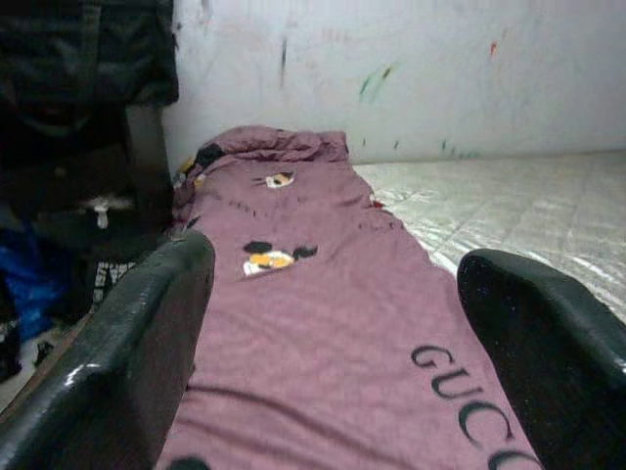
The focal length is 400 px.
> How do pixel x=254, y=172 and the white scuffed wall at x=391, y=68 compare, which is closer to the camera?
Pixel x=254, y=172
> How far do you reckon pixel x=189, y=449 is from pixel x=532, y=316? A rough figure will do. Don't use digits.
Thirty-five centimetres
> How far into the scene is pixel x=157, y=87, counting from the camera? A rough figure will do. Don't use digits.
Ninety-four centimetres
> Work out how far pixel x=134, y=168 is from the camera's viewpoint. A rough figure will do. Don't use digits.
Ninety-eight centimetres
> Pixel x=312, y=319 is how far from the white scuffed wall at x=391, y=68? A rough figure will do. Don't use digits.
One hundred thirteen centimetres
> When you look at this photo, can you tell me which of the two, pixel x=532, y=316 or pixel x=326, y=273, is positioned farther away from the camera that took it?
Pixel x=326, y=273
